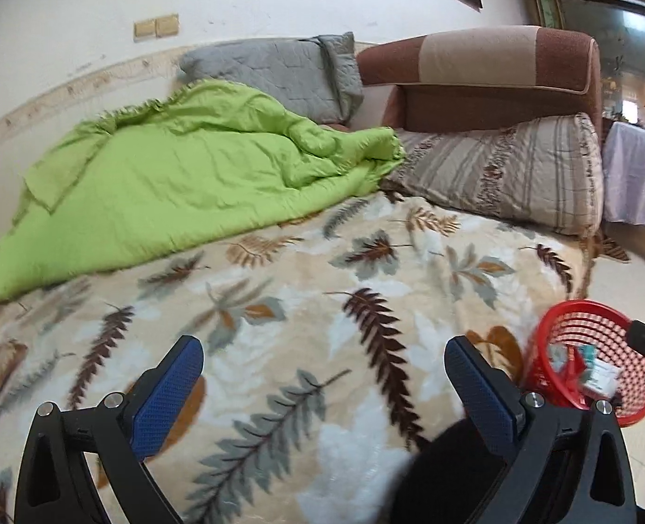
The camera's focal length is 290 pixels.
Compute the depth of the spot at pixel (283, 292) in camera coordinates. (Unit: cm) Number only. 40
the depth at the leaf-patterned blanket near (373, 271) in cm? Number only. 43
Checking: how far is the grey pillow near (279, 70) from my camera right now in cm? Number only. 82
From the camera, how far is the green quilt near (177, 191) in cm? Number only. 61
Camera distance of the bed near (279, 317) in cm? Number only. 35
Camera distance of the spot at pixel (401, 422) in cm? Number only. 22
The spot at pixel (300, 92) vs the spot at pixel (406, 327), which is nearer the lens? spot at pixel (406, 327)
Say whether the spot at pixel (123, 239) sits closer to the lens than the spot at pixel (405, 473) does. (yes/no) no
